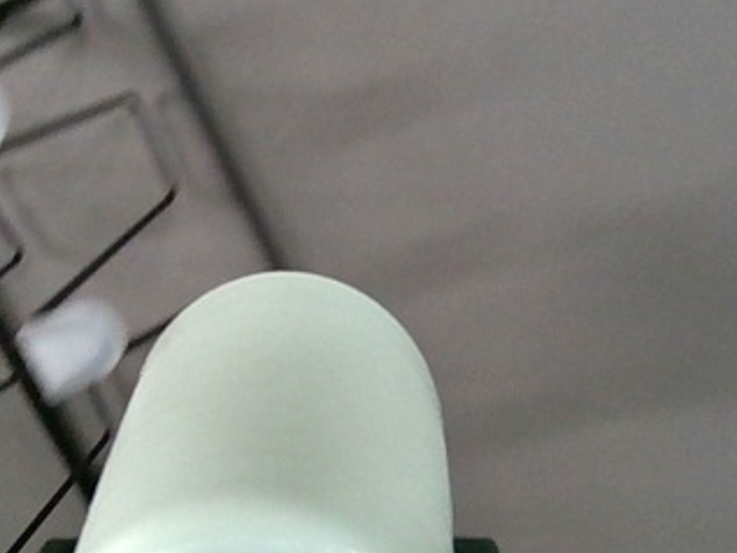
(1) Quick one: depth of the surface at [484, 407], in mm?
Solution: 386
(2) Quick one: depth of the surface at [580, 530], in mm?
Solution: 399
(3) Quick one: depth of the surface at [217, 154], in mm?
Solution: 362
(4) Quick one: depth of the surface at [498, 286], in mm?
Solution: 370
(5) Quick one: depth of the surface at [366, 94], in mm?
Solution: 351
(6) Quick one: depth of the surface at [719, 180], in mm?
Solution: 350
